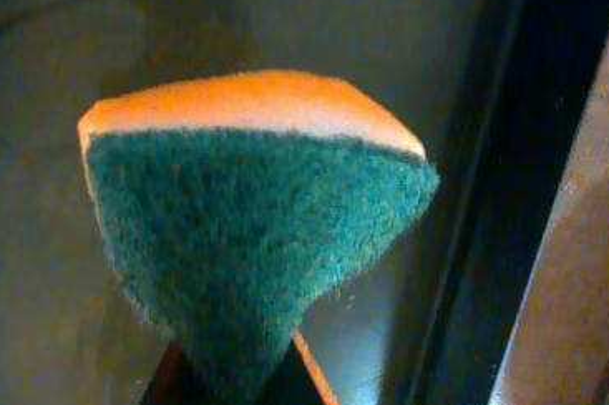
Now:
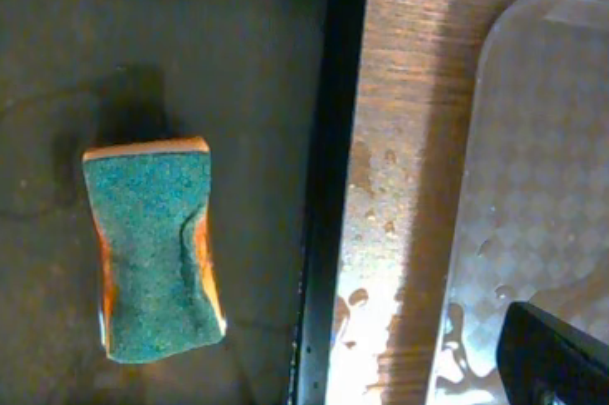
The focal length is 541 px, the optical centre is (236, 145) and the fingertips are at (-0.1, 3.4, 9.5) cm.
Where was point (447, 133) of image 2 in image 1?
out of view
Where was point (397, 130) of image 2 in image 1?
[595, 144]
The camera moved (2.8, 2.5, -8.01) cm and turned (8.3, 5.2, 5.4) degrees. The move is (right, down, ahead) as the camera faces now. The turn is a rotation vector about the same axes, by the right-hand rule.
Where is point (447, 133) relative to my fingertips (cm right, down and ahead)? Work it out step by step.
In image 1: out of view, so can't triangulate
Estimated depth: about 29.0 cm
Right of the camera = (x - centre x) * depth / focal length = (447 - 236) * 29.0 / 541 = 11.3 cm
Down from the camera = (y - centre y) * depth / focal length = (133 - 145) * 29.0 / 541 = -0.6 cm
From the fingertips = (right, down, depth) - fingertips = (11.3, -0.6, 29.0) - (-0.1, 3.4, 9.5) = (11.4, -4.0, 19.5) cm
Would closing now pinch that exact spot? no
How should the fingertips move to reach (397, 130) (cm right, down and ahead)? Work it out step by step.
In image 1: (595, 144)
Lens distortion: small
With the camera's turn undone = (595, 144) rotated by (-8.3, -5.2, -5.4) degrees = (532, 191)
Parallax in x = 532 - 397 = 135 px
Pixels from centre = 532 - 236 = 296 px
Depth = (focal length * move right - pixels from centre * move ahead) / parallax = (541 * 2.8 - 296 * (-8.01)) / 135 = (1514.8 - (-2370.96)) / 135 = 3885.76 / 135 = 28.8 cm
Right of the camera = (x - centre x) * depth / focal length = (397 - 236) * 28.8 / 541 = 8.6 cm
Down from the camera = (y - centre y) * depth / focal length = (130 - 145) * 28.8 / 541 = -0.8 cm
From the fingertips = (right, down, depth) - fingertips = (8.6, -0.8, 28.8) - (-0.1, 3.4, 9.5) = (8.7, -4.2, 19.3) cm
Would closing now pinch that exact spot? no
